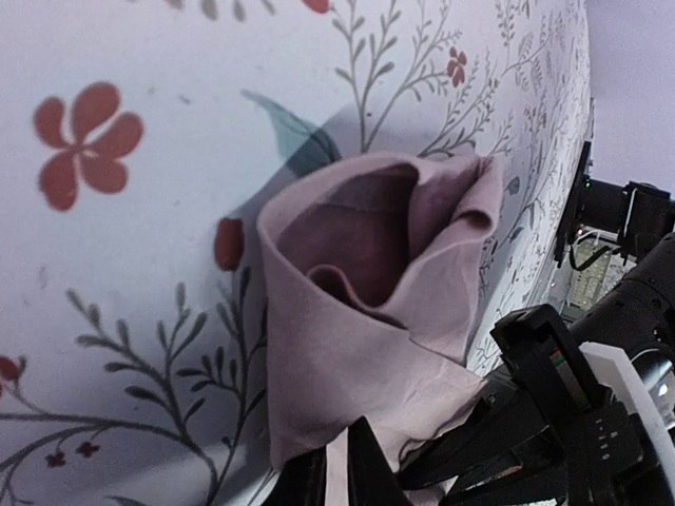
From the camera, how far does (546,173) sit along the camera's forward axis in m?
0.23

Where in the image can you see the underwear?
(359, 316)

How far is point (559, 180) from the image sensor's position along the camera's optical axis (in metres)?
0.29

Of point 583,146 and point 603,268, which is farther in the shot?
point 603,268

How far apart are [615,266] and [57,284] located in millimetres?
909

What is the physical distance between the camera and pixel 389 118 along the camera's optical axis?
8.3 centimetres

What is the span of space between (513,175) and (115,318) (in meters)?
0.18

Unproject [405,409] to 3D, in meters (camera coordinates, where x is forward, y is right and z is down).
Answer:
(0.119, 0.025, 0.058)

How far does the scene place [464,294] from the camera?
112 mm

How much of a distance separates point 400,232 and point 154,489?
0.09m

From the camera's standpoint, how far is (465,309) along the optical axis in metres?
0.12

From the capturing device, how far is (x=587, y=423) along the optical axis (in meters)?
0.08

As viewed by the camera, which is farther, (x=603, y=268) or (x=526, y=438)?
(x=603, y=268)

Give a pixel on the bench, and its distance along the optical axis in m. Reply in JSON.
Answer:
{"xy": [137, 264], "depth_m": 0.049}

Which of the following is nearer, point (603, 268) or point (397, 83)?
point (397, 83)

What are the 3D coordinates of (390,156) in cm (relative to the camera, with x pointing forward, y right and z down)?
(7.7, 1.2, -2.0)

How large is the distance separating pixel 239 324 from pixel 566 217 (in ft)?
1.34

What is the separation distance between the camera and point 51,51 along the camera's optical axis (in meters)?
0.03

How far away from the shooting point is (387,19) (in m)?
0.07
